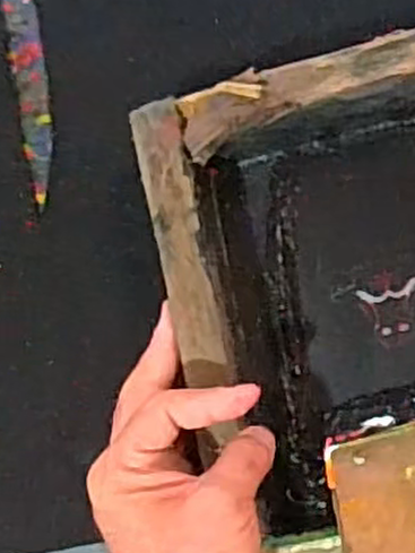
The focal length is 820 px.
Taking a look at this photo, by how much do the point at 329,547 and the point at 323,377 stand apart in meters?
0.100

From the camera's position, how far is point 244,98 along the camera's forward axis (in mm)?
460

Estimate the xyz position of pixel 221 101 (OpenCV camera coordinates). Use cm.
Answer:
(0.9, -9.3, 46.5)

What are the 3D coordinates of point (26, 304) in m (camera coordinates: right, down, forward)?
(-0.120, 0.021, 0.572)

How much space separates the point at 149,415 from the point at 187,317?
0.064m

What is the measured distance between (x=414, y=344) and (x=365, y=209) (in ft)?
0.269

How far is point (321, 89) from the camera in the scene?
45.0 cm

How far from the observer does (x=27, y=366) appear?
22.52 inches

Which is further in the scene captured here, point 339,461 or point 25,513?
point 25,513

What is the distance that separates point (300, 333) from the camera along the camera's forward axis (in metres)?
0.470

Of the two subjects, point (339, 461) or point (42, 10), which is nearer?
point (339, 461)

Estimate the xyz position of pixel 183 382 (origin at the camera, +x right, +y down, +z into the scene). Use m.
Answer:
(-0.013, 0.057, 0.442)

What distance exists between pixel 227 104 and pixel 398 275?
0.434 feet

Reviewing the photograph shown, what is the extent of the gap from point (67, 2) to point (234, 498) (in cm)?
34.3

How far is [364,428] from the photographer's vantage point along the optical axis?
43.7cm

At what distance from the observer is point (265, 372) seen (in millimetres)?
466

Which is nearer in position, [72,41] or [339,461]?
[339,461]

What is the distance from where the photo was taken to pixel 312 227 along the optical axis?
0.478m

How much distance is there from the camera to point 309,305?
47.3cm

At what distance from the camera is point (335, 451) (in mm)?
428

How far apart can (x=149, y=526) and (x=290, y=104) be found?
232 mm
